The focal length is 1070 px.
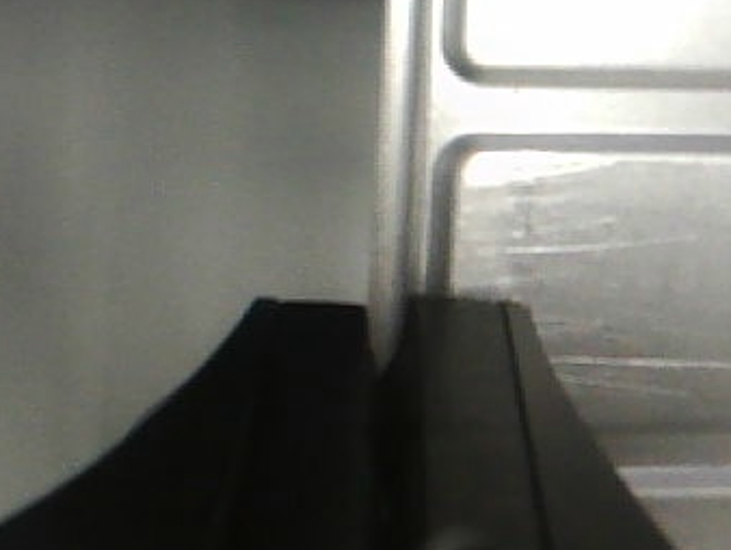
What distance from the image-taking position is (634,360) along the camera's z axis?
13.9 centimetres

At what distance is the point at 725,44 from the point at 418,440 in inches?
2.73

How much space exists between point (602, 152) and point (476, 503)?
62 millimetres

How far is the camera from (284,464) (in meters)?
0.087

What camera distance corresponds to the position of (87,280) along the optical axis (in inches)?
37.47

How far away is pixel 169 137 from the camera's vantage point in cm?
94.4

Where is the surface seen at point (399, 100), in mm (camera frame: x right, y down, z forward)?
(4, -20, 123)

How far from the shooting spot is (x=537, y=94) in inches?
4.97

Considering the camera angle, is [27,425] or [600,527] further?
[27,425]

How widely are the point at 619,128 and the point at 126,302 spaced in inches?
33.55

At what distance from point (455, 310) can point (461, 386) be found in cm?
2.1

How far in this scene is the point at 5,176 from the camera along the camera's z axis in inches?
37.39

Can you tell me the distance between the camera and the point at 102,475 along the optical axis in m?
0.081

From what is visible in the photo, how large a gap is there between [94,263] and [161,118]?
14.2 cm

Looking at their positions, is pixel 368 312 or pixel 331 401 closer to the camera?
pixel 331 401

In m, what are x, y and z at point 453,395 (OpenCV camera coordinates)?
(0.008, 0.011, 0.097)

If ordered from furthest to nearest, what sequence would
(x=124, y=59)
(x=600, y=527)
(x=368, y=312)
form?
(x=124, y=59)
(x=368, y=312)
(x=600, y=527)

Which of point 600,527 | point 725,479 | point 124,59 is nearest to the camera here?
point 600,527

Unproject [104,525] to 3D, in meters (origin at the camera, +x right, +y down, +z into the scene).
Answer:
(-0.017, 0.016, 0.074)

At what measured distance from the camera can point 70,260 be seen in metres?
0.954

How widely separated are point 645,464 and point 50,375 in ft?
2.846

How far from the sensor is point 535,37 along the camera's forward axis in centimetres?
12.4

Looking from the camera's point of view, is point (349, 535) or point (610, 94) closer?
point (349, 535)
